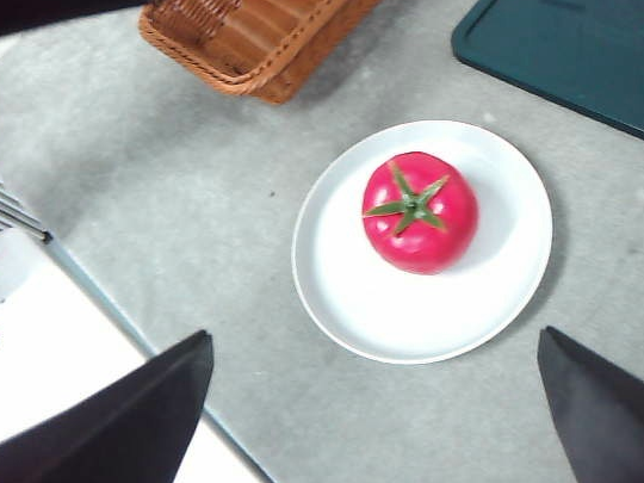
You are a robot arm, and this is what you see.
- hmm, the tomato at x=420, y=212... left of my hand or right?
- right
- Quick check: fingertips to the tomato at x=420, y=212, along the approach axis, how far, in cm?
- around 20.9 cm
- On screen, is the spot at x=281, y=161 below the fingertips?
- no
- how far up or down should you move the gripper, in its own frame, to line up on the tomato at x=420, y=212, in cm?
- down: 4.7 cm
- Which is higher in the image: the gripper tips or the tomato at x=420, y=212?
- the tomato at x=420, y=212
